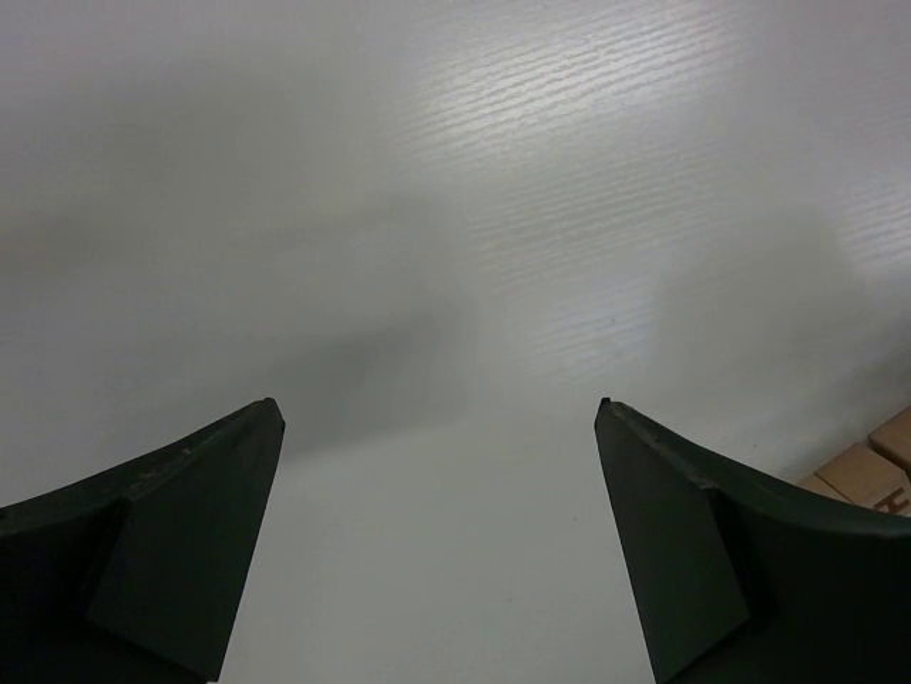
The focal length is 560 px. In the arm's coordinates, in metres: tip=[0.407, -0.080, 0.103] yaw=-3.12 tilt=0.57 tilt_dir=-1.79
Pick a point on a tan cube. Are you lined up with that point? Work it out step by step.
Tan cube: pixel (859, 473)
Going straight down, the gripper lands at: (409, 319)
Error right in the image ≈ 0.236 m
Error up in the image ≈ -0.095 m
Image right, in the arm's axes = (cos(yaw), sin(yaw)) = (cos(-3.12), sin(-3.12)) = (-1.000, -0.022)
Image up, in the arm's axes = (-sin(yaw), cos(yaw)) = (0.022, -1.000)
Move = error right * image right + error up * image up = 0.236 * (-1.000, -0.022) + (-0.095) * (0.022, -1.000) = (-0.238, 0.090) m
Goal = tip + move = (0.407, -0.080) + (-0.238, 0.090) = (0.169, 0.010) m
Length of the move = sqrt((-0.238)^2 + 0.090^2) = 0.254 m
Lined up (within 0.02 m)? 0.254 >= 0.02, so no
